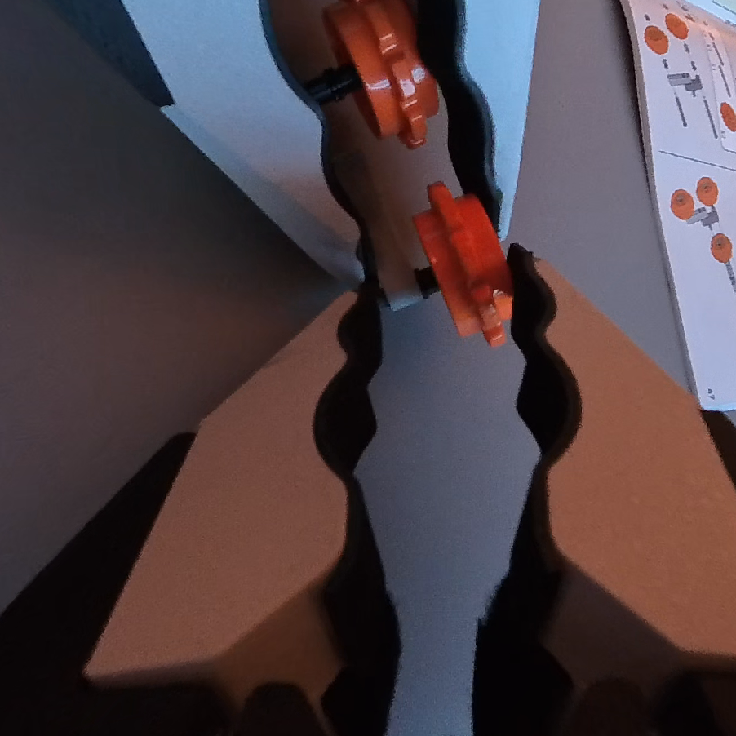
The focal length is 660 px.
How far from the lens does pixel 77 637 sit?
0.235ft

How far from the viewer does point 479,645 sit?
0.540 feet

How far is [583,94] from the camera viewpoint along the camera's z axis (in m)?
0.226

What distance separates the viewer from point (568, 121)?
8.64 inches

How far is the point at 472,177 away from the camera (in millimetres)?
143

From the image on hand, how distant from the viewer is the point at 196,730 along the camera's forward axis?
0.214ft

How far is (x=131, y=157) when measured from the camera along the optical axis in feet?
0.478

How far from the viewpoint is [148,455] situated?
137mm

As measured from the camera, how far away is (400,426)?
16.5 cm
